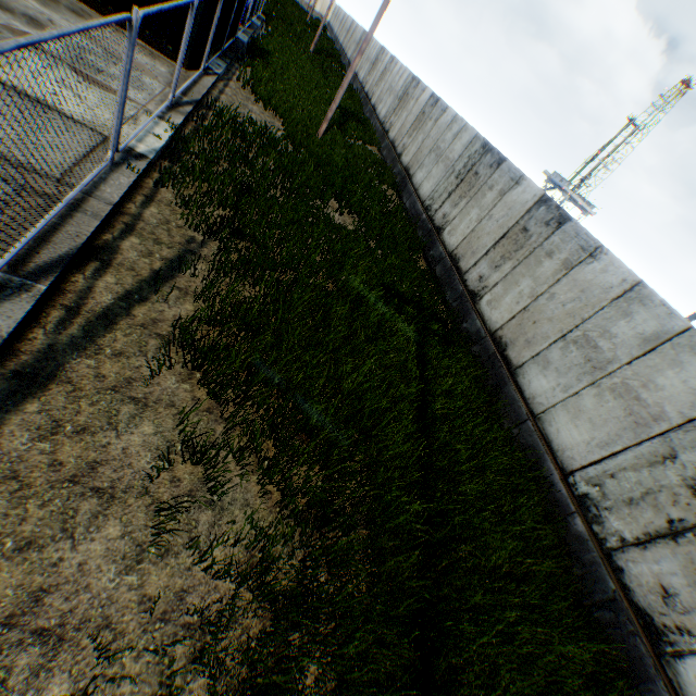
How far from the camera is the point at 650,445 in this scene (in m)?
5.43

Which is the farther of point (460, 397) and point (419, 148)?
point (419, 148)

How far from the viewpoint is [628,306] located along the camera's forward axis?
20.8 feet

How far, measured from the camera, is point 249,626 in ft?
10.3

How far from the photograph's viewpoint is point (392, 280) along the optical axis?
8.62m

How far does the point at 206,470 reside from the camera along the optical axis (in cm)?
369

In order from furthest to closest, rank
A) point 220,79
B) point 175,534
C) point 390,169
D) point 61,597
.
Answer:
1. point 390,169
2. point 220,79
3. point 175,534
4. point 61,597

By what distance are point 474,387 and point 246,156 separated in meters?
7.97

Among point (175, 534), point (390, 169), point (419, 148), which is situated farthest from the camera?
point (390, 169)

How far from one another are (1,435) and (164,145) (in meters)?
6.61

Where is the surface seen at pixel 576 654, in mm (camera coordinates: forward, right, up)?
(4707, 3096, -4141)

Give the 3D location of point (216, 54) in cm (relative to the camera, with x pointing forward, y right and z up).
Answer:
(1262, -475, 1063)

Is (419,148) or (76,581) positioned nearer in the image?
(76,581)

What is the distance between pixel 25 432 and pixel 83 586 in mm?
1440

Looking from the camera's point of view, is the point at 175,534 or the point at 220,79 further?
the point at 220,79

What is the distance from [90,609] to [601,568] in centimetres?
670

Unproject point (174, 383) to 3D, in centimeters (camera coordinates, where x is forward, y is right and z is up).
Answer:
(421, -210, -43)

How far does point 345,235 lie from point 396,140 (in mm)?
12161

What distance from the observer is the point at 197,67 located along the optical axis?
36.6 feet

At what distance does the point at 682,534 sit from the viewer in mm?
4832

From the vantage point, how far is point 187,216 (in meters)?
6.05

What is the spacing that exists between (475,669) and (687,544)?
11.8 feet

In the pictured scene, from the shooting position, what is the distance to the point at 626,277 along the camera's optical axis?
650 cm
